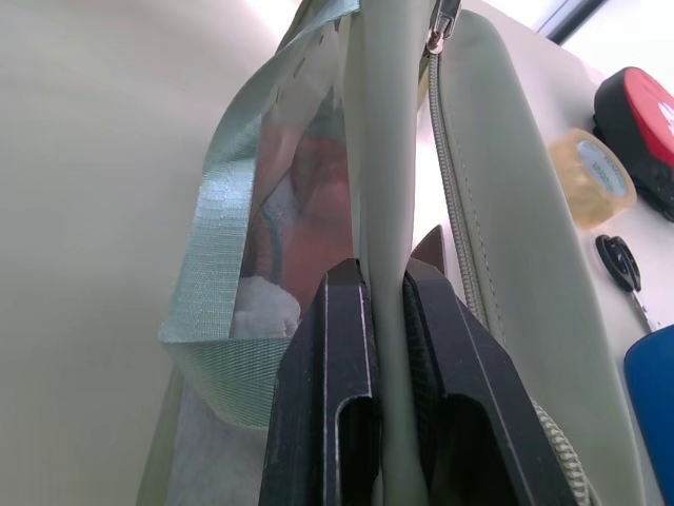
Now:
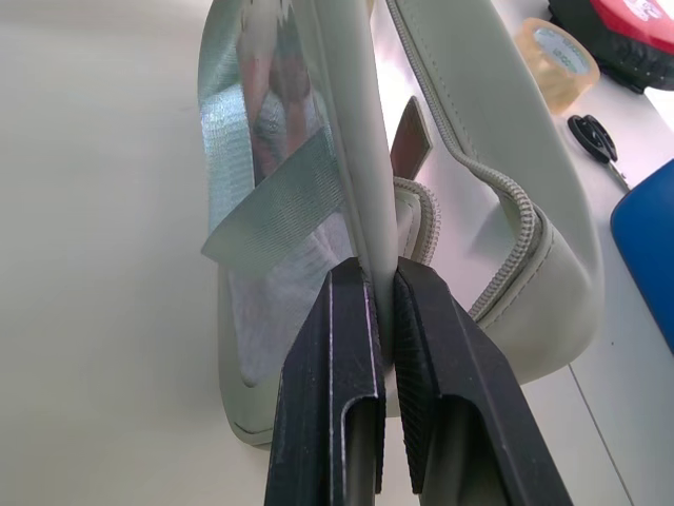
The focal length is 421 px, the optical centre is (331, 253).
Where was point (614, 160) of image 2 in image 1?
[637, 290]
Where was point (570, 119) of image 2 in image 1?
[598, 238]
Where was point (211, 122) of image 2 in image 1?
[210, 191]
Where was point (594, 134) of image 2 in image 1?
[620, 257]
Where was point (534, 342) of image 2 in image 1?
out of view
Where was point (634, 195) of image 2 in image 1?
[656, 340]
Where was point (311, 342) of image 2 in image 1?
on the gripper
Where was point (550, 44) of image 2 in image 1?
[591, 157]
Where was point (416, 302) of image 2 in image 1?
on the gripper
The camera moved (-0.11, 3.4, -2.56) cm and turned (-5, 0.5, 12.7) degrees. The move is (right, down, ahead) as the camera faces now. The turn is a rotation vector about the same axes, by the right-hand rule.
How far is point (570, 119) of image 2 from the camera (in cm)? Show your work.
Same point in image 1: (598, 238)
Lens distortion: small
Without the rotation = (598, 238) rotated by (5, -0.5, -12.7) degrees = (582, 143)
Shift in y = 143 - 119 = 24 px
Pixels from centre = 143 - 253 = -110 px
Depth = (focal length * move down - pixels from centre * move ahead) / shift = (421 * 3.4 - (-110) * (-2.56)) / 24 = (1431.4 - 281.6) / 24 = 1149.8 / 24 = 47.9 cm
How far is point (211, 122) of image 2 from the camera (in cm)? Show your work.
Same point in image 1: (210, 191)
Lens distortion: small
Without the rotation = (210, 191) rotated by (5, -0.5, -12.7) degrees = (189, 182)
Shift in y = 182 - 122 = 60 px
Pixels from centre = 182 - 253 = -71 px
Depth = (focal length * move down - pixels from centre * move ahead) / shift = (421 * 3.4 - (-71) * (-2.56)) / 60 = (1431.4 - 181.76) / 60 = 1249.64 / 60 = 20.8 cm
